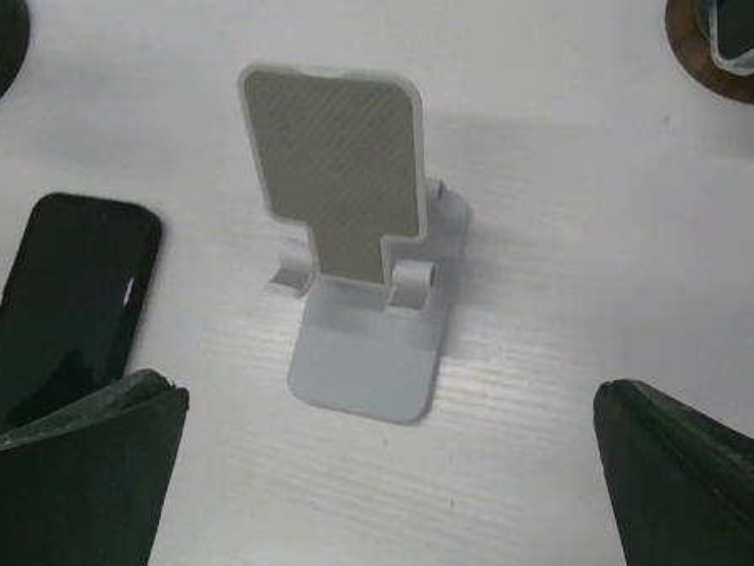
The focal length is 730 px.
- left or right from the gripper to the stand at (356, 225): Left.
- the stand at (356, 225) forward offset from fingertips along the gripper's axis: 4.6 inches.
